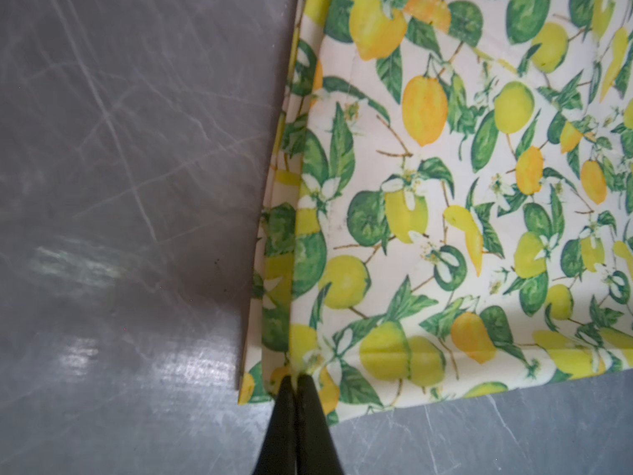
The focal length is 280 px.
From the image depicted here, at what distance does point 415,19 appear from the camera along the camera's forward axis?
126mm

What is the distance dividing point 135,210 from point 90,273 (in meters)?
0.03

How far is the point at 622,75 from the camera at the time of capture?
0.630 ft

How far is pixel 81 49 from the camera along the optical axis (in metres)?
0.08

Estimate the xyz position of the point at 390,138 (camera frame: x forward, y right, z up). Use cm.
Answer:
(12.7, 3.3, 4.1)

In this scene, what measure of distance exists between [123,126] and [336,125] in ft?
0.26

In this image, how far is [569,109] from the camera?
179mm

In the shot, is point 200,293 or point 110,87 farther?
point 200,293

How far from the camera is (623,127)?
20.4 cm

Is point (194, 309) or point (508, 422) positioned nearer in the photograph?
point (194, 309)

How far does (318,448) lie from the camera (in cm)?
6.5

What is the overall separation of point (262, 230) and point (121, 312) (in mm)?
60

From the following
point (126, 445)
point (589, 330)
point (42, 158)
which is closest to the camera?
point (42, 158)

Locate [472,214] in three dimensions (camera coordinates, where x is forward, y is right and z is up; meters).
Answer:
(0.154, 0.081, 0.011)

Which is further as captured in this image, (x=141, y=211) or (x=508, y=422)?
(x=508, y=422)

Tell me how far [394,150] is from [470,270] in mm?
74

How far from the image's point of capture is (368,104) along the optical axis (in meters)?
0.12

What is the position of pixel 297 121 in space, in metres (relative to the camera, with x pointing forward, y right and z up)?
(0.113, -0.008, 0.044)

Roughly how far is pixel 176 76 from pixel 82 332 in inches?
3.64

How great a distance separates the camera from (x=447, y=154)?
142 millimetres

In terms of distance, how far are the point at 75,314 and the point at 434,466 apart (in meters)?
0.22

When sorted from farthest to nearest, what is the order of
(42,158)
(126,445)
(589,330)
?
(589,330), (126,445), (42,158)

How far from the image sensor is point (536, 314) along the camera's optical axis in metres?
0.18
